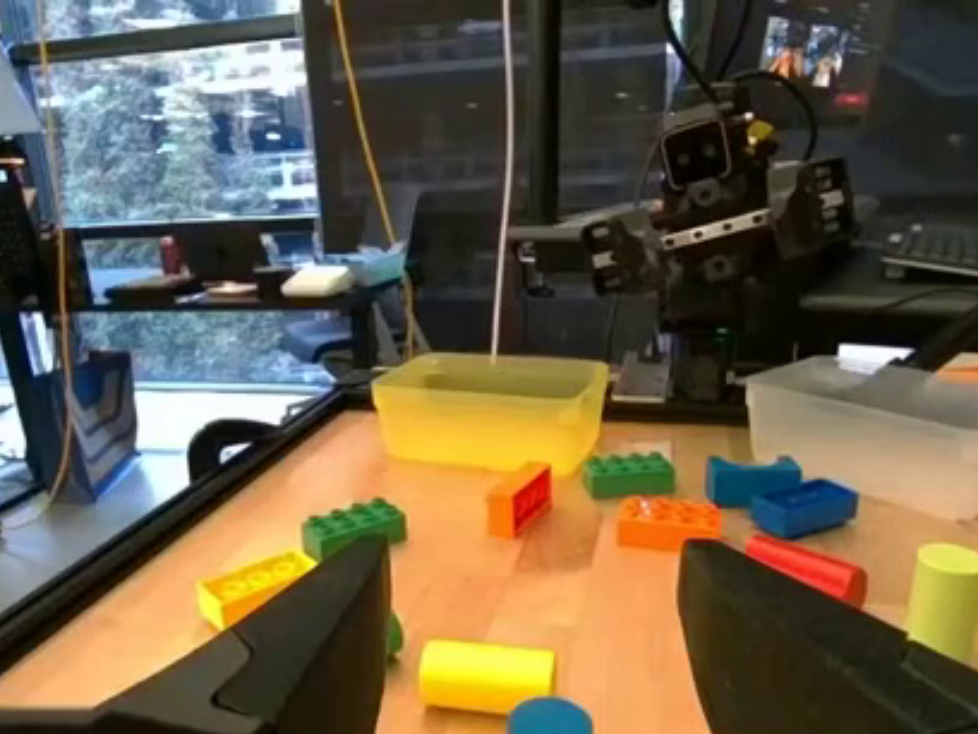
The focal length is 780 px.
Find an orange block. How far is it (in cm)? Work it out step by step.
Location: (660, 524)
Endpoints: (619, 518), (717, 529)
Apparent size = sqrt((717 - 619)^2 + (529 - 518)^2) = 99 px
Physical size ≈ 6.1 cm
Distance from the camera = focal length * physical size / apparent size = 780 * 6.1 / 99 = 48.1 cm
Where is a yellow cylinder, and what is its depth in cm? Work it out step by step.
Location: (483, 680)
Endpoints: (419, 671), (553, 685)
Apparent size = sqrt((553 - 419)^2 + (685 - 671)^2) = 135 px
Physical size ≈ 6.1 cm
Distance from the camera = focal length * physical size / apparent size = 780 * 6.1 / 135 = 35.2 cm
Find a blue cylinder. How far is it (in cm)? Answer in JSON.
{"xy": [547, 720], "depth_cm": 26.6}
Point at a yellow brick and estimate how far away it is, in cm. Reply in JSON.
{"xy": [243, 586], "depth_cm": 43.9}
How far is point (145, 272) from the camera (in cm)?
267.7
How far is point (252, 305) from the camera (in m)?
2.15
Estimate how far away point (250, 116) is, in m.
3.25
